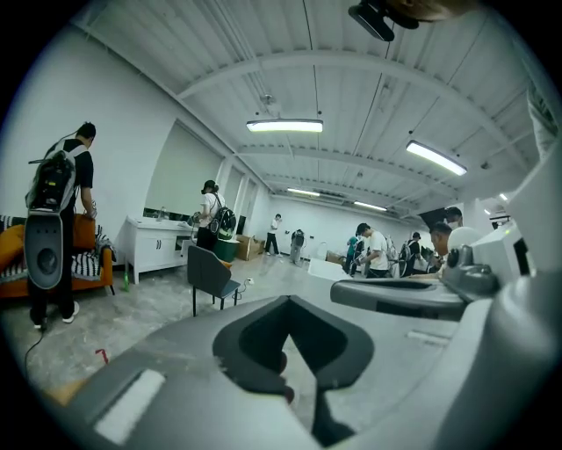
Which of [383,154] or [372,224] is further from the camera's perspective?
[372,224]

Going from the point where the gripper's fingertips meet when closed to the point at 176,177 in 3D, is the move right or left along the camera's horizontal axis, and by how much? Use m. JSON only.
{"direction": "left", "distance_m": 1.951}

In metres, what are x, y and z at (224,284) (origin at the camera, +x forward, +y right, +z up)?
(0.963, -0.491, -0.427)

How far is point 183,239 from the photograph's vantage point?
1763 mm

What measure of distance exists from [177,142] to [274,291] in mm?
3092

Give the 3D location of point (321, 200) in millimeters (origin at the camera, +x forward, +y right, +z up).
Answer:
(4743, 1320, 1109)

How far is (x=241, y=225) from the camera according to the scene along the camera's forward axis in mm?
4425

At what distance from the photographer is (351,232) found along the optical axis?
4604 mm

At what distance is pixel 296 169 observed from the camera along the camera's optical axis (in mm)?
3458

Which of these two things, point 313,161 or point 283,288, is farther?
point 313,161

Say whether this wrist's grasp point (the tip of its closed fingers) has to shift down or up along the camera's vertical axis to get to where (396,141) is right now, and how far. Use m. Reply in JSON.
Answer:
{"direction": "up", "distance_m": 1.479}

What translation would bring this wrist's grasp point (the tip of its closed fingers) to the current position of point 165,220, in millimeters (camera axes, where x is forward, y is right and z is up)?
(1669, -2031, 234)

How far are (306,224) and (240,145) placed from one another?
3396mm

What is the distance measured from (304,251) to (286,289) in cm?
275.0

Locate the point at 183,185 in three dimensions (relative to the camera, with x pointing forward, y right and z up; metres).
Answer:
(2.054, -1.926, 0.843)

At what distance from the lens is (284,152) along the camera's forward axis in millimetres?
2594

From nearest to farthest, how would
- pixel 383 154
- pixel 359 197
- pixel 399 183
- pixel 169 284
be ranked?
pixel 169 284 → pixel 383 154 → pixel 399 183 → pixel 359 197

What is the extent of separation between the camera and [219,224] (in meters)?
1.55

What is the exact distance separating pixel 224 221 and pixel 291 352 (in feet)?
5.30

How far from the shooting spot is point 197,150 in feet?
6.86

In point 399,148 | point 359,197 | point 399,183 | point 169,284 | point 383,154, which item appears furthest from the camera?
point 359,197

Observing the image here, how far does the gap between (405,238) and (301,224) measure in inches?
164.38

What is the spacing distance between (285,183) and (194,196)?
2.81 metres

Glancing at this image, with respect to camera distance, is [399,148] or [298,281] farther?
[298,281]

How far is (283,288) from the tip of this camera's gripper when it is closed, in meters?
2.47

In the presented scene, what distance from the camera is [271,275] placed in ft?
9.61

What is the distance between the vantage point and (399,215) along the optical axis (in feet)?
13.43
